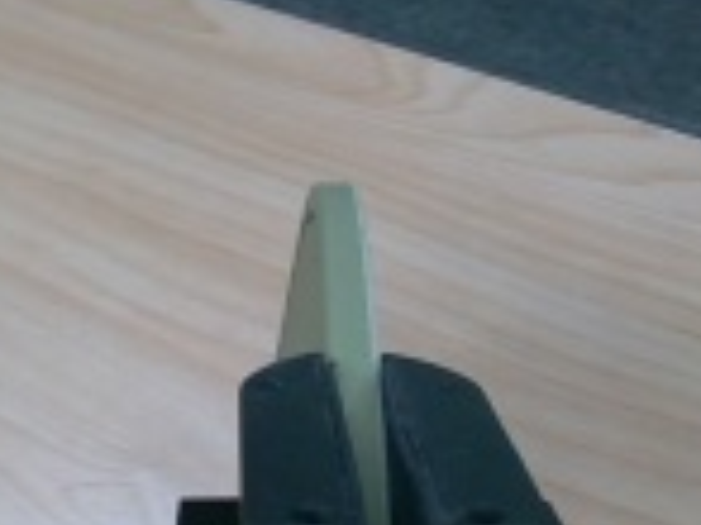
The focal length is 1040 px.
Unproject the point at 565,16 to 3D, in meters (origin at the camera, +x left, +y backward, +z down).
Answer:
(-0.243, -1.253, -0.278)

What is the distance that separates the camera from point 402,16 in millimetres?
1294

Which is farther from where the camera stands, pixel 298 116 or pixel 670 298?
pixel 298 116

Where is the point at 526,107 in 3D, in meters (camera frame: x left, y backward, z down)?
(-0.055, -0.342, -0.048)

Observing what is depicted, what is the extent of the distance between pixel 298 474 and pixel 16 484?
21.8 cm

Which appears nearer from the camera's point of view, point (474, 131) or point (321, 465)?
point (321, 465)

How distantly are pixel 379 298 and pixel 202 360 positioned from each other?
0.177ft

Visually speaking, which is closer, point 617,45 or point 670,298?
point 670,298

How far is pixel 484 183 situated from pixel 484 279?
0.036 m

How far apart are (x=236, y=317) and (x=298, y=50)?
0.373 feet

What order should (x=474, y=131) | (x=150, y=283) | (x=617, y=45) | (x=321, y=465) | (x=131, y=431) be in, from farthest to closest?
1. (x=617, y=45)
2. (x=474, y=131)
3. (x=150, y=283)
4. (x=131, y=431)
5. (x=321, y=465)

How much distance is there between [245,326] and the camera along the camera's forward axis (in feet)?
0.989

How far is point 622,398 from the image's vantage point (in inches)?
10.76

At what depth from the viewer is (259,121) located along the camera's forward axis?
35.3 cm

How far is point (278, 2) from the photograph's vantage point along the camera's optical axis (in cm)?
134.0

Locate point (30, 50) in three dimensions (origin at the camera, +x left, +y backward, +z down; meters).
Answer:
(0.121, -0.392, -0.080)

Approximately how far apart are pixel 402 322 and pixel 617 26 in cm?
101.6

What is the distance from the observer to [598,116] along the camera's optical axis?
1.100 feet

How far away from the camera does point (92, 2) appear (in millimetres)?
406

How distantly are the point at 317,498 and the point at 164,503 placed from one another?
0.199 metres

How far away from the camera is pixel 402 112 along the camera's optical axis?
1.139 feet

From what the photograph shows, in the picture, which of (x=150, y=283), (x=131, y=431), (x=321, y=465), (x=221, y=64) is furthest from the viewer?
(x=221, y=64)

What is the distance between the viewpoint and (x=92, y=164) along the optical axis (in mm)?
351
